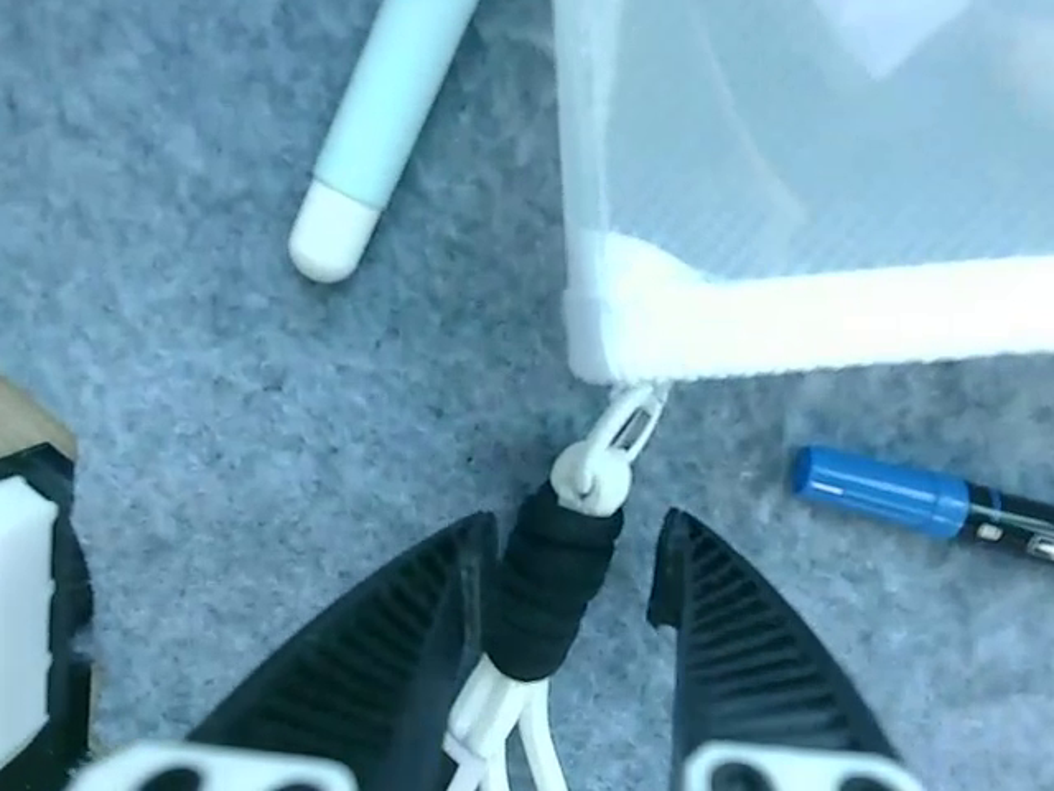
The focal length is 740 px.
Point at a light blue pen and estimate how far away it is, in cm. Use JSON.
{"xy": [387, 116], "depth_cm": 11.3}
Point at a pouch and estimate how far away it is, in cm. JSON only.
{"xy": [791, 213], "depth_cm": 11.9}
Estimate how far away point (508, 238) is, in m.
0.124
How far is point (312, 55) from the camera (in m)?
0.121
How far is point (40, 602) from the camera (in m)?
0.139
